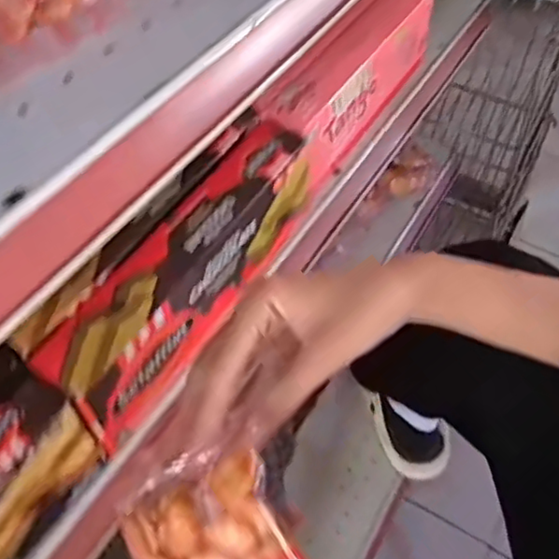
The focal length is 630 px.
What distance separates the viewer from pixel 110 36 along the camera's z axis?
291 millimetres

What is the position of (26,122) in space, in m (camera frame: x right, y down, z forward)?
(-0.102, -0.065, 0.263)

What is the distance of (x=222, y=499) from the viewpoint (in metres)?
0.298

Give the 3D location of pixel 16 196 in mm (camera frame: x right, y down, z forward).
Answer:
(-94, -31, 239)

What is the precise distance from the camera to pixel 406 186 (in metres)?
0.741

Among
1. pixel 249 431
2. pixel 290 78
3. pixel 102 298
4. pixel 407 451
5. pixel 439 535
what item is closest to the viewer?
pixel 249 431

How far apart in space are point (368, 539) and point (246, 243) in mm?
581

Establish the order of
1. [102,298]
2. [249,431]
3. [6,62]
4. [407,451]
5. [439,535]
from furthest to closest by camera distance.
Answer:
[439,535], [407,451], [102,298], [249,431], [6,62]

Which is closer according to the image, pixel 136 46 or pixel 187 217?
pixel 136 46

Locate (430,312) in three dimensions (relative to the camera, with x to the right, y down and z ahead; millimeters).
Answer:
(88, 19, 366)

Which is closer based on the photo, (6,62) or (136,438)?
(6,62)

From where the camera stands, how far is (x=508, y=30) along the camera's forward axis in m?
0.733

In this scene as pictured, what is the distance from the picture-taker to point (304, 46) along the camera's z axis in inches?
13.28

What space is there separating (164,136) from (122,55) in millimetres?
47

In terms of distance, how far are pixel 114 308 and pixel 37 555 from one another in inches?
5.17

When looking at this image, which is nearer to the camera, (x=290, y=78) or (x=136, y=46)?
(x=136, y=46)

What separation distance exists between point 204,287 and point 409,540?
792 millimetres

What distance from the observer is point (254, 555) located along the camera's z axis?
0.290 m

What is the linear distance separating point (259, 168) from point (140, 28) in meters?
0.129

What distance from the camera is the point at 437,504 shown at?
3.326ft

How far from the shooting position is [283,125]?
42.7 cm

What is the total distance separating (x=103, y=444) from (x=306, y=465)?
1.905 feet

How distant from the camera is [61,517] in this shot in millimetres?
371
